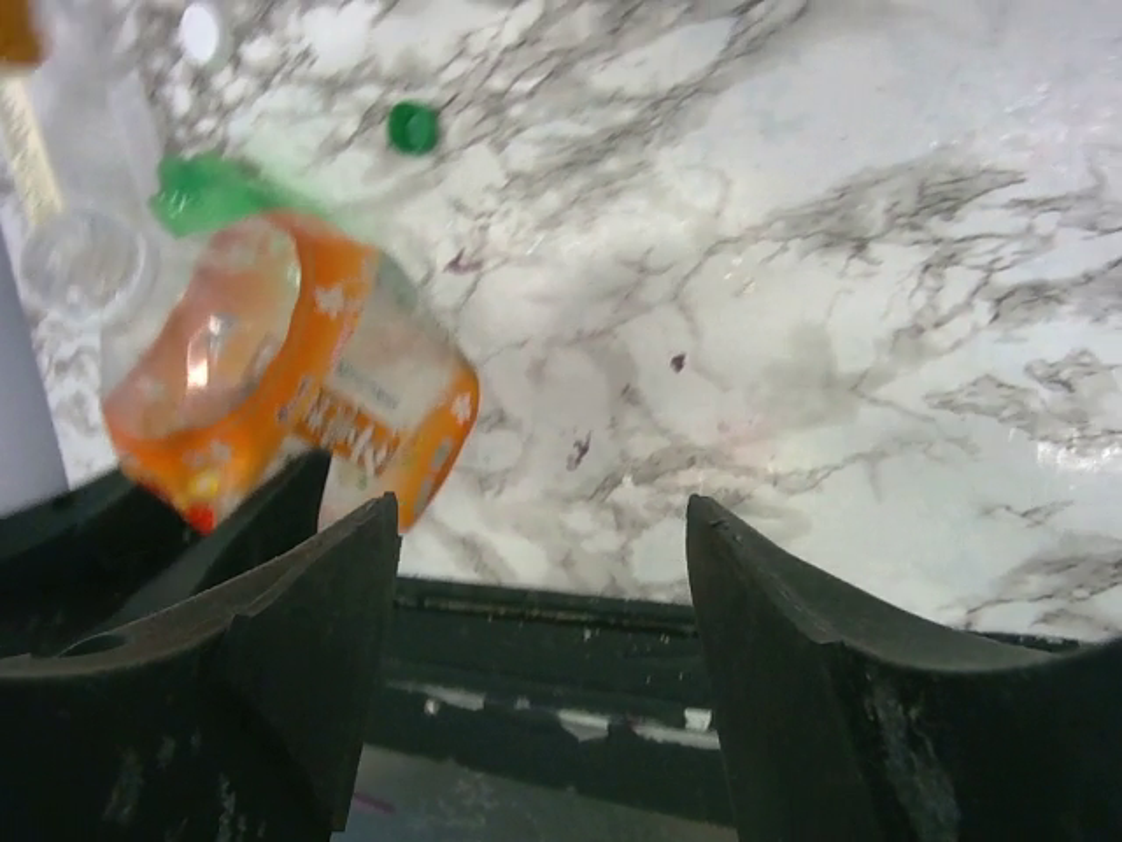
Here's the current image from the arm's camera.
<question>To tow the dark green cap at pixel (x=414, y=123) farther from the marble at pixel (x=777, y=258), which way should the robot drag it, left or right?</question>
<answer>Left.</answer>
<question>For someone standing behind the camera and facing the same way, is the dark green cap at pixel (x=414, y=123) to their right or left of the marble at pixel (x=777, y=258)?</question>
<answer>Left.</answer>
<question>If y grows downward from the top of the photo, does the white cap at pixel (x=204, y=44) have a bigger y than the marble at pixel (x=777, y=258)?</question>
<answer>No.</answer>
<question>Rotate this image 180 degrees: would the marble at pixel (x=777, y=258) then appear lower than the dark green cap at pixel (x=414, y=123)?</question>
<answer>No.</answer>
